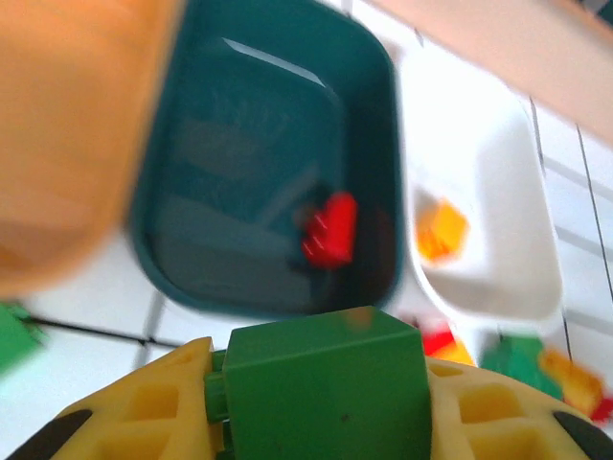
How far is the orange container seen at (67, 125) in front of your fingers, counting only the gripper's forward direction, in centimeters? Looks like 17.4 cm.
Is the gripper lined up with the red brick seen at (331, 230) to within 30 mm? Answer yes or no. No
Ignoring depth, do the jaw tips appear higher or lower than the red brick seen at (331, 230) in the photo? In the photo, the jaw tips appear lower than the red brick seen at (331, 230).
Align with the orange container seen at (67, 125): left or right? Going by the photo, left.
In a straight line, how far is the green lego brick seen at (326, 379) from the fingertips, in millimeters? The fingertips are 37 mm from the green lego brick seen at (326, 379).
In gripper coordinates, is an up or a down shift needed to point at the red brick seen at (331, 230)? For pointing at the red brick seen at (331, 230), the required vertical shift in the gripper frame is down.
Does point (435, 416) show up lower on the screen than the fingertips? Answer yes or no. Yes.
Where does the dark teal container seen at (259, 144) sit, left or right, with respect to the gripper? From what I can see, left.
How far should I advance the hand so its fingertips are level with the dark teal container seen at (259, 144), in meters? Around 0.230 m to go.
